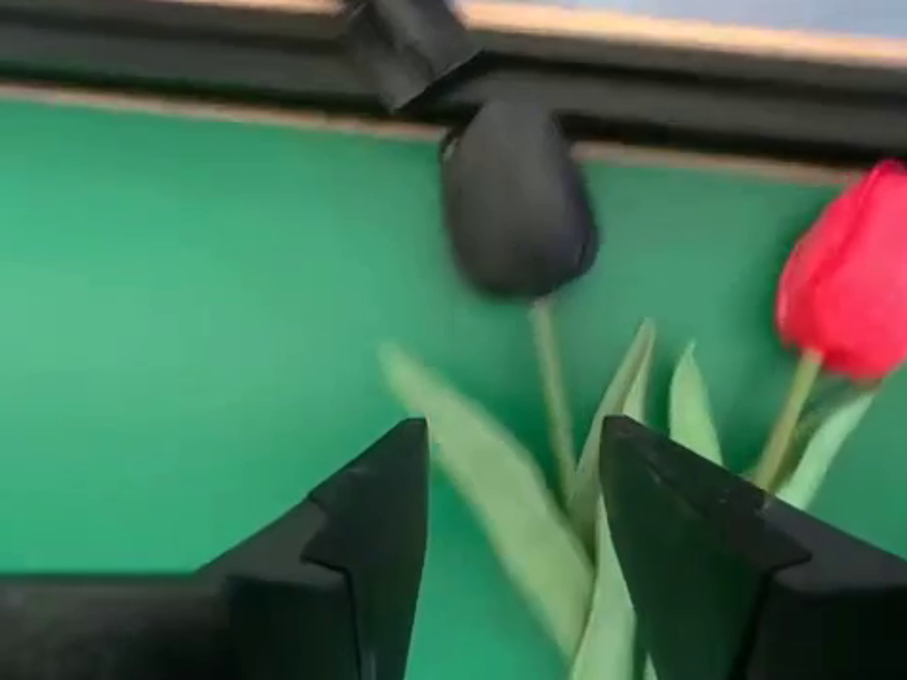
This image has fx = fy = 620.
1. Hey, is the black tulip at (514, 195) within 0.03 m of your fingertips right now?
No
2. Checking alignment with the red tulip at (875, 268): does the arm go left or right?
right
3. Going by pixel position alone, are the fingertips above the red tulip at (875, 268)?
No
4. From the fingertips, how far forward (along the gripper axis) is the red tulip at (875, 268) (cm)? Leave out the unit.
4.0
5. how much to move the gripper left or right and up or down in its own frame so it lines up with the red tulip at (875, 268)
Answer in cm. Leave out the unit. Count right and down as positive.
(8.5, -2.2)
